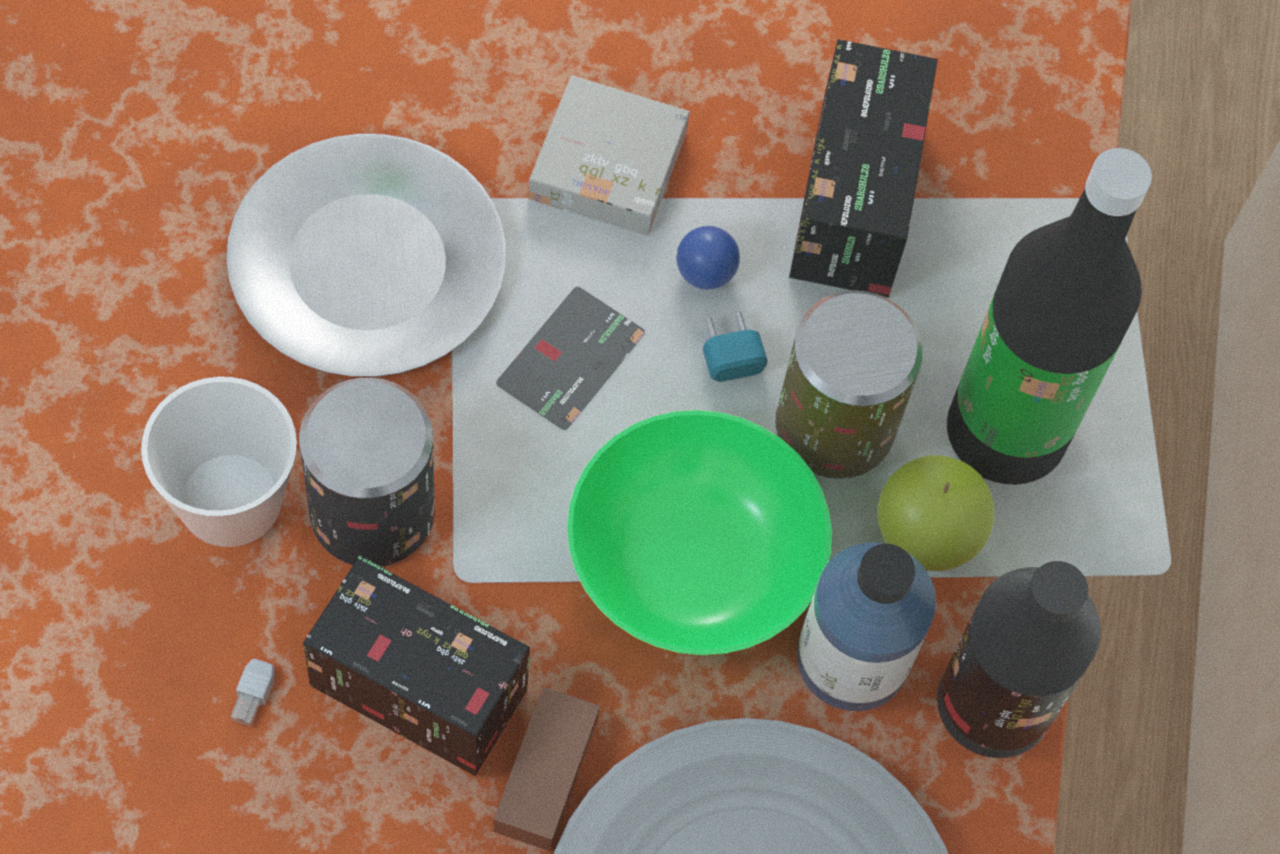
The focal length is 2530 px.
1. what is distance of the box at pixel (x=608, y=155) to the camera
About 5.2 ft.
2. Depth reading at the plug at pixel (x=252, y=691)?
About 4.7 ft.
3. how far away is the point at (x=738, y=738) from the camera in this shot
About 4.7 ft.
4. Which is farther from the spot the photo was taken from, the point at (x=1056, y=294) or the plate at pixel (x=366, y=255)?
The plate at pixel (x=366, y=255).
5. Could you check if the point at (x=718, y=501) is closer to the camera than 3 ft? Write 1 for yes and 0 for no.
0
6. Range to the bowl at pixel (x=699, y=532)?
About 5.0 ft.
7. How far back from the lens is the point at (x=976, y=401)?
About 4.9 ft.
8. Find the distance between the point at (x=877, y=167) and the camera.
About 5.1 ft.
